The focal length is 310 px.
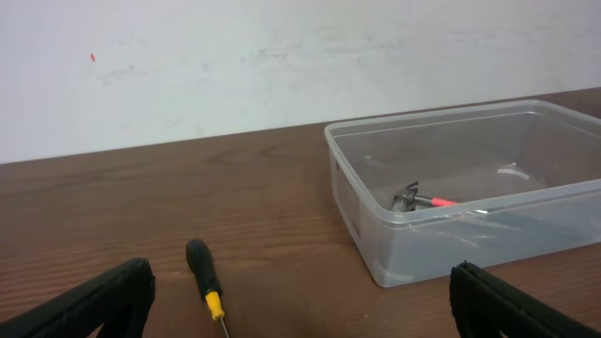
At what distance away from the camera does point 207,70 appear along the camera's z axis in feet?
1.71

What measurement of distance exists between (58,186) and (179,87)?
242mm

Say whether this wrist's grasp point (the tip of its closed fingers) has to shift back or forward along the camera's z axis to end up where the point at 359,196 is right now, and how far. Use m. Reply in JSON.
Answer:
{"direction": "forward", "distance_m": 0.162}

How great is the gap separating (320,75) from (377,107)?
0.14m

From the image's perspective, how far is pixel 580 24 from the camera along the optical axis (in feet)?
2.03

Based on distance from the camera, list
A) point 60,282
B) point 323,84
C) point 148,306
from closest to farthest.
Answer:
point 148,306
point 60,282
point 323,84

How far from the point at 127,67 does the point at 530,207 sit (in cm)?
57.2

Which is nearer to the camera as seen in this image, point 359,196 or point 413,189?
point 359,196

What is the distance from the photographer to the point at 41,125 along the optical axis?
0.51 m

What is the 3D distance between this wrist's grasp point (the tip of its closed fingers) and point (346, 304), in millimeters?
207

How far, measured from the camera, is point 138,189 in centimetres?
45.2

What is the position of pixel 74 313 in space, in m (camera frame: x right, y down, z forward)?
(-0.049, 0.031, 0.064)

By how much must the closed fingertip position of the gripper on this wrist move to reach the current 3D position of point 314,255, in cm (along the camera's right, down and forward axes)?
(1.3, 5.9, 23.3)

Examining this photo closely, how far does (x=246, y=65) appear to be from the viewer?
531 millimetres

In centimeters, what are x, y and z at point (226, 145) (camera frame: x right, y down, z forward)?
(-14.0, -4.6, 56.3)

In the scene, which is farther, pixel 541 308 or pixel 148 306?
pixel 148 306

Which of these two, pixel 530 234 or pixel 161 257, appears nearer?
pixel 530 234

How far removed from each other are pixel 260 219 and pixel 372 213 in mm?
181

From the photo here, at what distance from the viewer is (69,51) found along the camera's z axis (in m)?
0.47

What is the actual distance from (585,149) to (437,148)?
0.16 m

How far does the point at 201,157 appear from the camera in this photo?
1.730ft

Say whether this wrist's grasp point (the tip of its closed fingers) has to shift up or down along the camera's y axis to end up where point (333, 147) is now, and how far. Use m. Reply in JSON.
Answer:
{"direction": "up", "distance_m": 0.057}

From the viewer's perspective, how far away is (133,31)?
472 millimetres

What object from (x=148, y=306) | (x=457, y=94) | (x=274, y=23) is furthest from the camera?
(x=457, y=94)

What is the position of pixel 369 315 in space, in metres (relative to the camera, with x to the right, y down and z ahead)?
(0.059, 0.129, 0.267)

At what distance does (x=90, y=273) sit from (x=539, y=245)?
1.518 feet

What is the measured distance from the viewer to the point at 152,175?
0.48m
